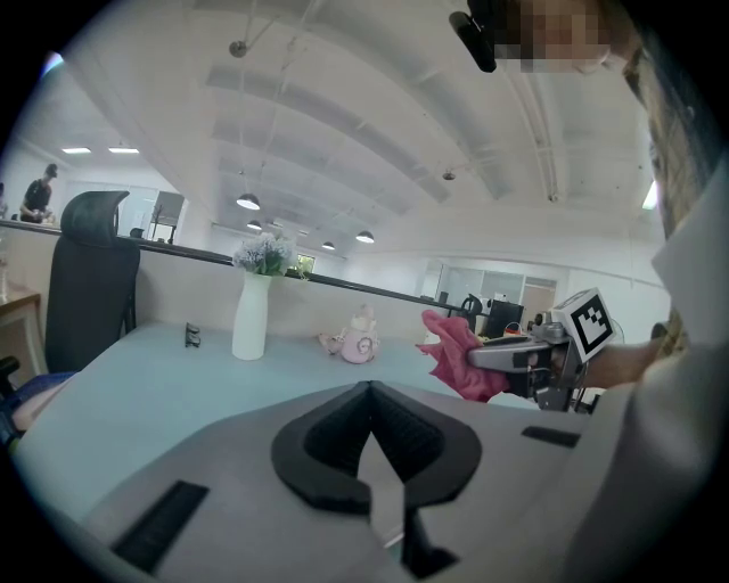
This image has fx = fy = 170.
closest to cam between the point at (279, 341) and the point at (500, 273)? The point at (279, 341).
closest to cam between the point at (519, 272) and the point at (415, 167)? The point at (415, 167).
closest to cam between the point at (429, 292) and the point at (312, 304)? The point at (312, 304).
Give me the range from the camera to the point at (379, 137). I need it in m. 2.51 meters.
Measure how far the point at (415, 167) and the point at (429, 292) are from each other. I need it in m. 3.43 meters.
